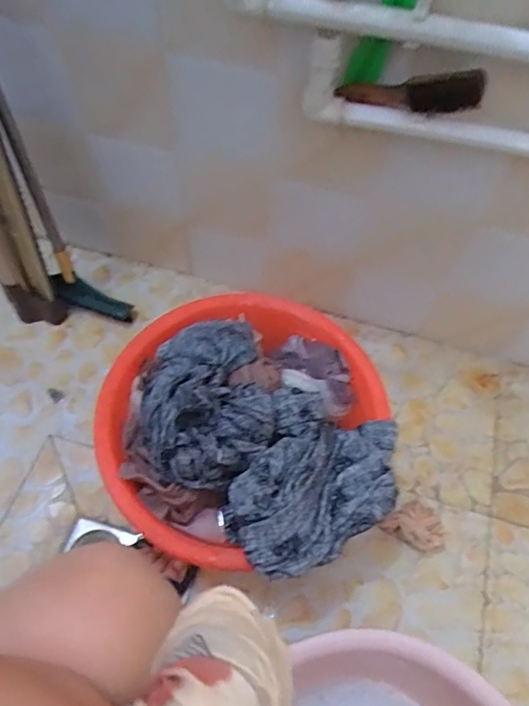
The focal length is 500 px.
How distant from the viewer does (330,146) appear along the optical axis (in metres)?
0.644

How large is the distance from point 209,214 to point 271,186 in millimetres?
127

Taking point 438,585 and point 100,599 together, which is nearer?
point 100,599

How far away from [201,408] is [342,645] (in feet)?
0.992

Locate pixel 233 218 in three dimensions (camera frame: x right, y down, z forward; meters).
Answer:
(-0.050, -0.220, 0.821)

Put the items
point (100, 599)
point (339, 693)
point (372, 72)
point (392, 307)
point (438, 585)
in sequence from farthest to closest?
1. point (392, 307)
2. point (438, 585)
3. point (339, 693)
4. point (372, 72)
5. point (100, 599)

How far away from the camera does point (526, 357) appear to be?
2.895ft

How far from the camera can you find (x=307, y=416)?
2.224 ft

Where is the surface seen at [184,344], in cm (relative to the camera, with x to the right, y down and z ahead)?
(-11.0, -1.1, 69.2)

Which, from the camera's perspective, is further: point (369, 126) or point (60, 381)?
point (60, 381)

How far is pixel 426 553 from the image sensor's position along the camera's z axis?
726 millimetres

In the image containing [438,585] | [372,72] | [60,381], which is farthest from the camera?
[60,381]

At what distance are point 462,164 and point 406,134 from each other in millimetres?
93

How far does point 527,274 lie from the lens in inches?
30.41

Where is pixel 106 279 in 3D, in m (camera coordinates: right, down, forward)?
(-0.295, -0.137, 0.936)

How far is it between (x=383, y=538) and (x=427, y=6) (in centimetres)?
65.6

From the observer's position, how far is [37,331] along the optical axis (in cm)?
84.8

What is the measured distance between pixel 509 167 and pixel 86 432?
69.1 cm

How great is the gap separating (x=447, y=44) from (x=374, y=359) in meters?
0.501

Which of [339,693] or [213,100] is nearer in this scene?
[339,693]

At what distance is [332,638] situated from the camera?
0.543 metres

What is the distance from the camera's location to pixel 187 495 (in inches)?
24.37

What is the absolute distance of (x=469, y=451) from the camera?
0.811 metres
